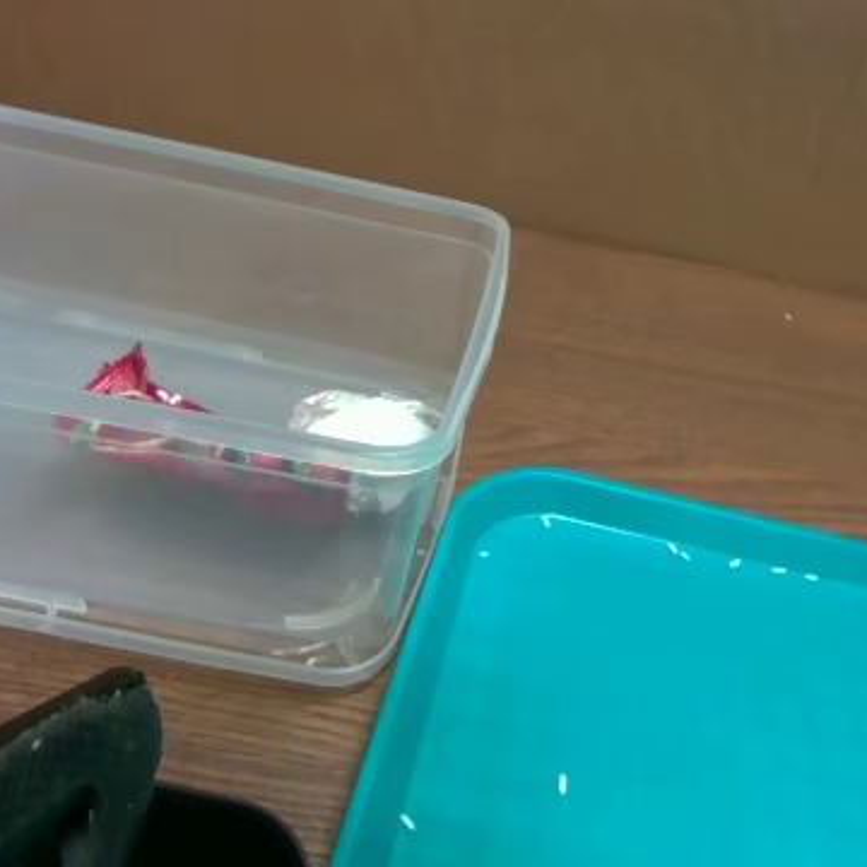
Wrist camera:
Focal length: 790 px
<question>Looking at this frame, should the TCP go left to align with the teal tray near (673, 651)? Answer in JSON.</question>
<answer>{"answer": false}</answer>
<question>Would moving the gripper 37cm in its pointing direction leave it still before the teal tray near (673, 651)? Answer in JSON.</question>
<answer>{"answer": false}</answer>
